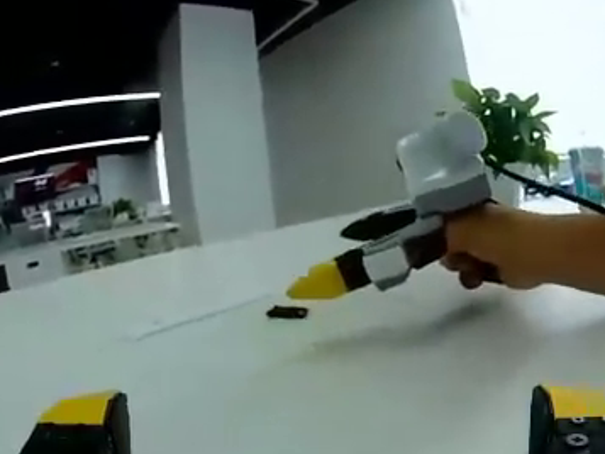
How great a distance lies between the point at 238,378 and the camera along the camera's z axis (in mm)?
249

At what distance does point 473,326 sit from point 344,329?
115mm

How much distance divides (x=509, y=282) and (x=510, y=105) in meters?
0.73

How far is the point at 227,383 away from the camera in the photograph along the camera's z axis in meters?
0.24

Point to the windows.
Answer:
[593, 24]

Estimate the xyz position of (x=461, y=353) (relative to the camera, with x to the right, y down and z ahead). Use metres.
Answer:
(0.115, 0.092, 0.233)

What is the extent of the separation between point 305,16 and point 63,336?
3.48 m

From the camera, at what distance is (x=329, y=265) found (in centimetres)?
28.0

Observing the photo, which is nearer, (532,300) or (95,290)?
(532,300)

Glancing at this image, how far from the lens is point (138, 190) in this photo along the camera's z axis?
5029 millimetres

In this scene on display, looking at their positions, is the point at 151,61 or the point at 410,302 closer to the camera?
the point at 410,302

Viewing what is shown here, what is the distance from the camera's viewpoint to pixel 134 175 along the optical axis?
5.01m

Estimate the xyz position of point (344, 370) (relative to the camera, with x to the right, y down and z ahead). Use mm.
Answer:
(30, 102, 242)

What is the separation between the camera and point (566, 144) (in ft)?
5.82

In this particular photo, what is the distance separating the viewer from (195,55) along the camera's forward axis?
2.54 m

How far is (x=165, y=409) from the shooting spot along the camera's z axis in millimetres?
211

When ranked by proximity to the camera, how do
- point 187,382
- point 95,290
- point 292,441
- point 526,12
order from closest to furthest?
point 292,441 → point 187,382 → point 95,290 → point 526,12

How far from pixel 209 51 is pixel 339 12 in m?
1.24
